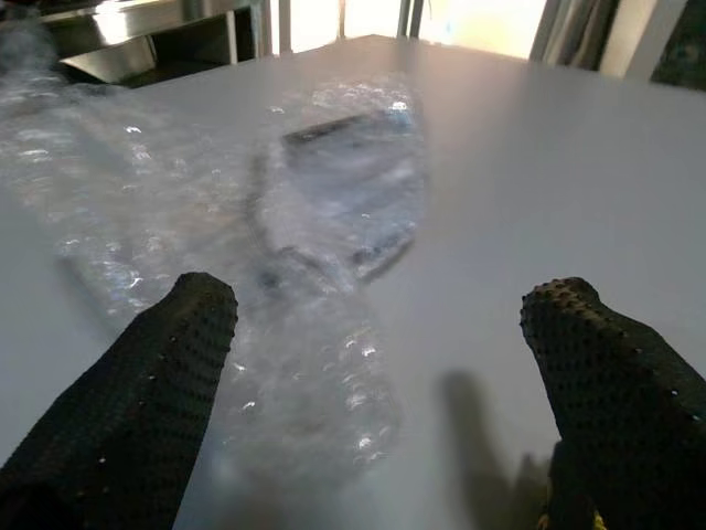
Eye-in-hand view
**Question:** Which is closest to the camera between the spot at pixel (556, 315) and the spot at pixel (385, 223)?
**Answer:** The spot at pixel (556, 315)

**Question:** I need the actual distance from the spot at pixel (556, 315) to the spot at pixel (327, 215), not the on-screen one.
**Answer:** 9.0 centimetres

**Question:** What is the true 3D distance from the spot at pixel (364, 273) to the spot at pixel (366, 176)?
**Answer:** 3.8 centimetres

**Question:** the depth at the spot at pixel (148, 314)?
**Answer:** 7.7 centimetres

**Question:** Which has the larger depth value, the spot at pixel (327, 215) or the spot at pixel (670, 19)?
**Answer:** The spot at pixel (670, 19)

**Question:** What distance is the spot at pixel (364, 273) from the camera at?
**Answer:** 17.8 centimetres

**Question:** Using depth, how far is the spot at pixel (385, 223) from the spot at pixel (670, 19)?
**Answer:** 106.6 centimetres

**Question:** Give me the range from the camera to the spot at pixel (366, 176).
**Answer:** 16.6 centimetres

